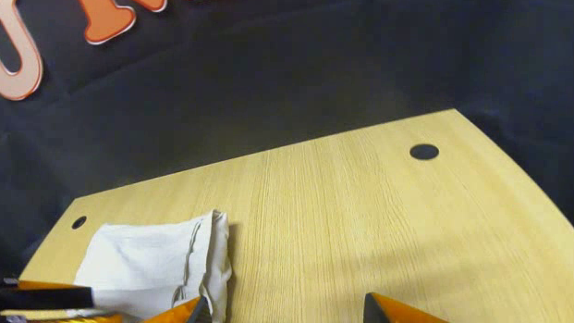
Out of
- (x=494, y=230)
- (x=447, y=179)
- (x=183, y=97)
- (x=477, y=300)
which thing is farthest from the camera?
(x=183, y=97)

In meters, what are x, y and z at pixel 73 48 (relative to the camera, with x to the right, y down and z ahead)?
(-0.430, -0.269, 0.447)

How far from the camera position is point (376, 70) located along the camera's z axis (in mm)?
510

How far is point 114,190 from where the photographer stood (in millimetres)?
764

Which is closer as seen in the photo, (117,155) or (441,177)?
(441,177)

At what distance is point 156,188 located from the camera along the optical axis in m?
0.68

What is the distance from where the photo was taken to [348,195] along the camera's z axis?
1.490 feet

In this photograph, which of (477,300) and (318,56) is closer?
(477,300)

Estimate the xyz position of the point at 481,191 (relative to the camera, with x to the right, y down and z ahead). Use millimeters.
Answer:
(284, 45, 365)

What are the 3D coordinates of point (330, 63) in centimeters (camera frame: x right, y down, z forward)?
(7.9, -20.0, 50.4)

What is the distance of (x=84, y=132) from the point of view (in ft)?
2.00

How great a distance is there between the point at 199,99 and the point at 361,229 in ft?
1.34

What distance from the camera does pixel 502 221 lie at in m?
0.31

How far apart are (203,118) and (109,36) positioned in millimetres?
277

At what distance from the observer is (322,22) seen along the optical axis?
448mm

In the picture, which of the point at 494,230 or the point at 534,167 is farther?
the point at 534,167

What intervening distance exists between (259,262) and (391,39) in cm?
46.8

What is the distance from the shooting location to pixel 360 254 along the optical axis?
352 millimetres

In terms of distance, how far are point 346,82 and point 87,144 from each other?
64.1cm

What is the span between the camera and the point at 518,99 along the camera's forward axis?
46.3cm

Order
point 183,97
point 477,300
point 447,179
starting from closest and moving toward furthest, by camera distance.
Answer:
point 477,300
point 447,179
point 183,97

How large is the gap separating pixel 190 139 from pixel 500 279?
63.3 cm

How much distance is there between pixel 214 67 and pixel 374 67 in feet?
0.96
